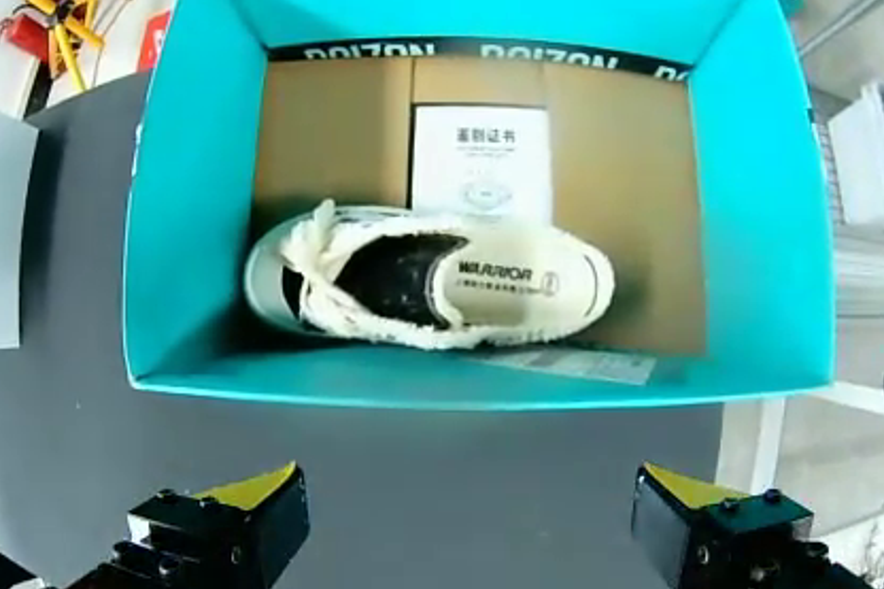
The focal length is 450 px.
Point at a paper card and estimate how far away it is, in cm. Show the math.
Pixel: (483, 158)
Opposite edges: (412, 158), (550, 165)
Span in pixels = √((550 − 412)² + (165 − 158)²) = 138 px
Physical span ≈ 11.1 cm
Depth = focal length × physical span ÷ span in pixels = 450 × 11.1 ÷ 138 = 36.2 cm
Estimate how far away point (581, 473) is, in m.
0.350
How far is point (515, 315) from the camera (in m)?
0.319
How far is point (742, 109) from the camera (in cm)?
26.5
